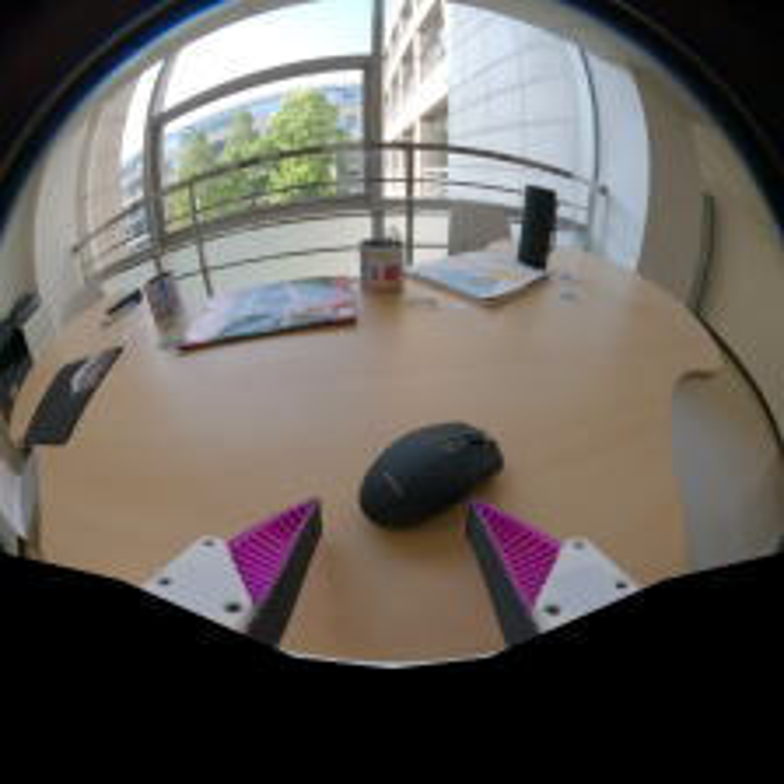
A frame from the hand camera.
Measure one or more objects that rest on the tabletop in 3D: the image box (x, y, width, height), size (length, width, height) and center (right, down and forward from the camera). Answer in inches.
black computer mouse: [360, 424, 144, 104], [4.0, 2.0, 1.5], [1.1, 2.3, 8.1] in

